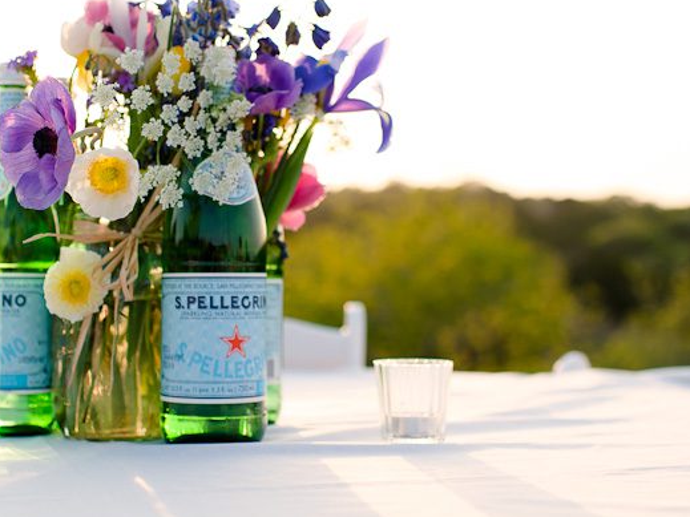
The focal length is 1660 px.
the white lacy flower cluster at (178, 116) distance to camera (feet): 4.2
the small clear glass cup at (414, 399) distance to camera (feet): 4.3
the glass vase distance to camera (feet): 4.3
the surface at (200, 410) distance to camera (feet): 4.1
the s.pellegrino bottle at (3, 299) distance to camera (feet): 4.3
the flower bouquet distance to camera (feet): 4.3
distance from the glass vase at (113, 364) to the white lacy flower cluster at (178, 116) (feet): 0.7
